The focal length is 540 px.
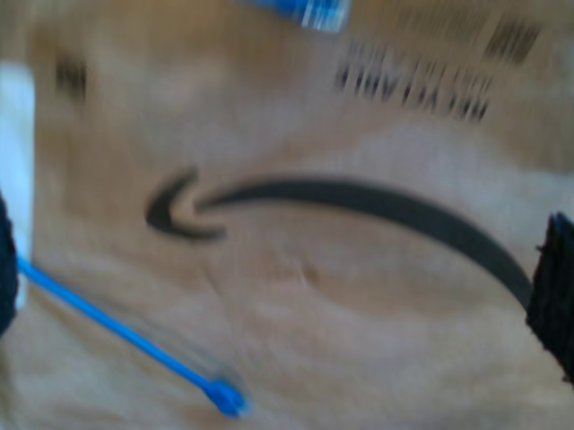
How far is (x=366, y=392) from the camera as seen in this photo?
1.333 feet

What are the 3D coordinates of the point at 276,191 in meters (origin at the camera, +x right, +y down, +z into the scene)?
(-0.011, -0.015, 0.370)

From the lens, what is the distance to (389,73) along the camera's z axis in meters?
0.357

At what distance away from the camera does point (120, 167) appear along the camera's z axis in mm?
376

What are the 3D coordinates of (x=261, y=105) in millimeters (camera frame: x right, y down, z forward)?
(-21, -72, 364)

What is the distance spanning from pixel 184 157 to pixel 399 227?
155mm

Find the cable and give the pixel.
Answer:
(107, 322)

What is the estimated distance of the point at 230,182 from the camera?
1.231 ft

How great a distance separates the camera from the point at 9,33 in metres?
0.361

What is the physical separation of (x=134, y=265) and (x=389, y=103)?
21.0 cm

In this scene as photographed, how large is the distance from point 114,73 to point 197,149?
0.239 ft

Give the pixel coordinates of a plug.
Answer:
[224,394]

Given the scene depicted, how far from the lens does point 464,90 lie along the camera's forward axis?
0.358 metres

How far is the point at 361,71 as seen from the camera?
0.357 meters

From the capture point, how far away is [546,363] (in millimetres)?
396

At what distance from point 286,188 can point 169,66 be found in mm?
111
